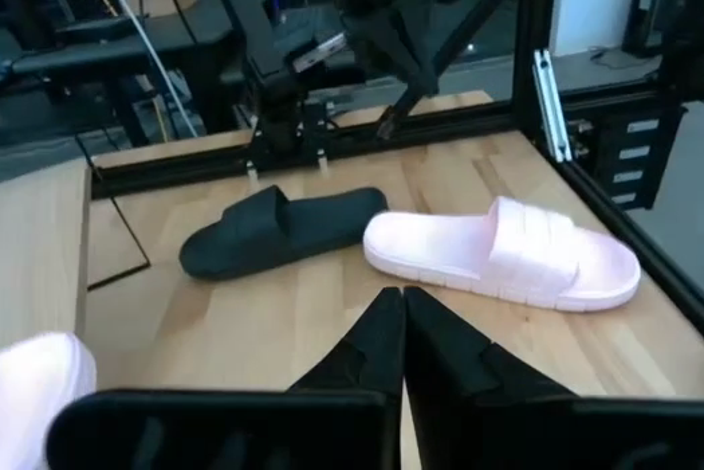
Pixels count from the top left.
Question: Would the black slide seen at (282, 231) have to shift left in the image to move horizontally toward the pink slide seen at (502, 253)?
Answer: No

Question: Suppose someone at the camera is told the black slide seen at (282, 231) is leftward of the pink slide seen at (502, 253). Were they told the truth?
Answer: Yes

